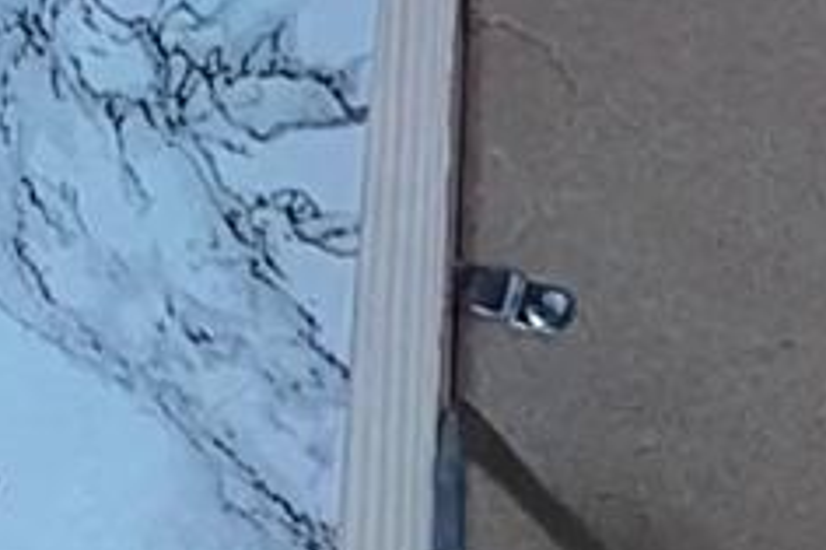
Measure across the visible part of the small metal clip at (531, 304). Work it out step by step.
Actual size ≈ 1.9 cm
Endpoints: (459, 282), (576, 318)
Size in pixels = √((576 - 459)² + (318 - 282)²) = 122 px
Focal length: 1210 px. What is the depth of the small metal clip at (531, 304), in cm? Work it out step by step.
Depth = focal length × actual size / size in pixels = 1210 × 1.9 / 122 = 18.8 cm
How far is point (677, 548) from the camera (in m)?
0.170
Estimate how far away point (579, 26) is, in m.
0.207
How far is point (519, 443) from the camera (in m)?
0.180
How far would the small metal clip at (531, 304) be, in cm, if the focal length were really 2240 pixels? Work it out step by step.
Depth = focal length × actual size / size in pixels = 2240 × 1.9 / 122 = 34.9 cm
